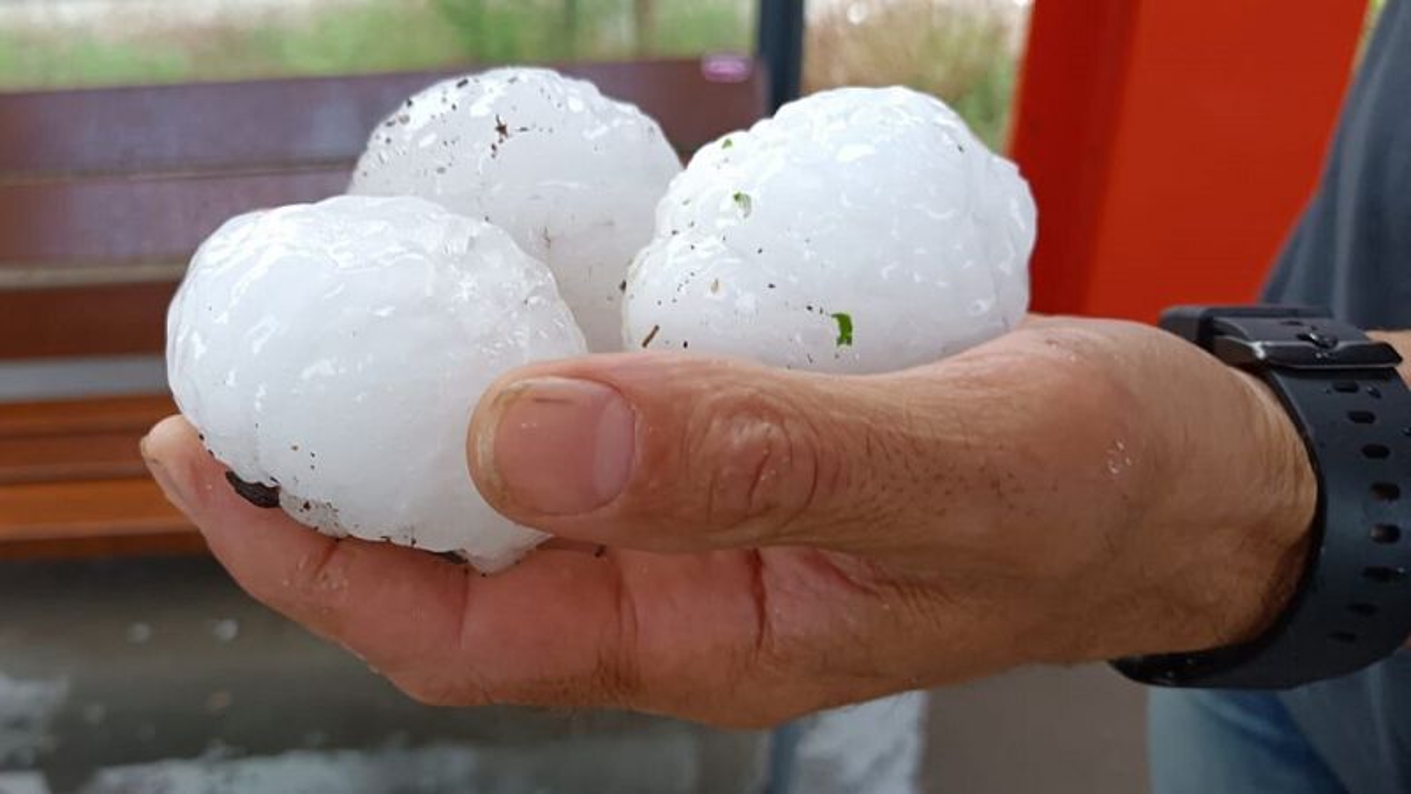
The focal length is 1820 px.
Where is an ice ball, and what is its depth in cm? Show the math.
Location: (362, 362)
Edges: (186, 277), (542, 535)
Size in pixels = √((542 - 186)² + (535 - 277)²) = 440 px
Real size ≈ 6.2 cm
Depth = focal length · real size / size in pixels = 1820 · 6.2 / 440 = 25.6 cm
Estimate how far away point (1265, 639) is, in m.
0.27
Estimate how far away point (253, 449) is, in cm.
25.7
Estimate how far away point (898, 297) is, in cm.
26.9
